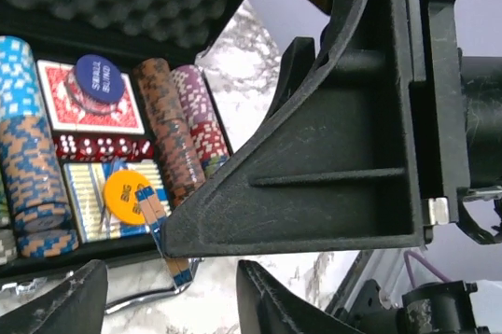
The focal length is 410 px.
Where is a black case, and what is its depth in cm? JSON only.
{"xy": [124, 24], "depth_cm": 38.7}
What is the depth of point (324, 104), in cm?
13.9
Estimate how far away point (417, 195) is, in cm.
12.6
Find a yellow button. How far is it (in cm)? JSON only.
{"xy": [127, 181], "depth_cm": 33.5}
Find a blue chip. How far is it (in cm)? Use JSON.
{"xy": [100, 80], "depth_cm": 36.1}
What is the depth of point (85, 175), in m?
0.326
